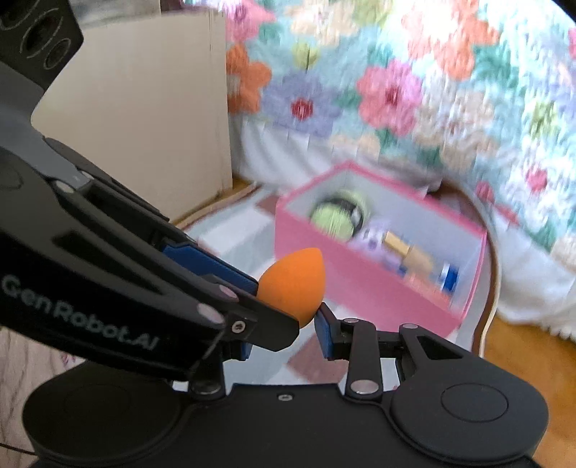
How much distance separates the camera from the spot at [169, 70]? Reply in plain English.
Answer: Depth: 32.4 centimetres.
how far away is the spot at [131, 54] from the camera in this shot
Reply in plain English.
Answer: Estimated at 25.9 centimetres.
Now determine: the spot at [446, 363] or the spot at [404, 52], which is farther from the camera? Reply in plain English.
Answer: The spot at [404, 52].
